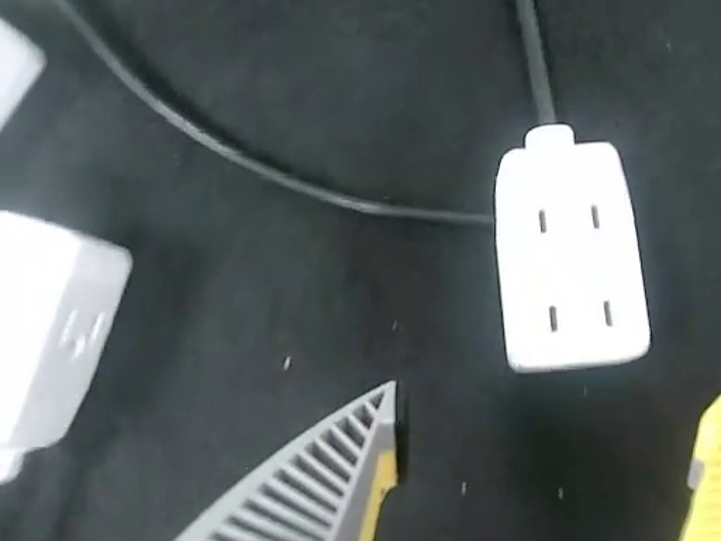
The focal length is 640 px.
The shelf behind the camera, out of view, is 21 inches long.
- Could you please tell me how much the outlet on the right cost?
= Sorry, the photo can't show that.
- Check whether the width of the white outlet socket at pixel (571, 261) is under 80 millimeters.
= Yes.
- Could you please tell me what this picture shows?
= It shows white electrical outlet blocks and a dark cable on a black surface, with parts of a grey and yellow gripper at the edges.
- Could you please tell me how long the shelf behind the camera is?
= The shelf is 21 inches long.
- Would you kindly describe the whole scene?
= A white outlet block with four visible slots lies on a dark surface at the right, with a dark cord running up from its top and another cable curving across from the upper left. More white objects are partly visible along the left edge, one of them with a socket on its side. A grey ribbed finger with a yellow part reaches in from the bottom, and another yellow part shows at the lower right.
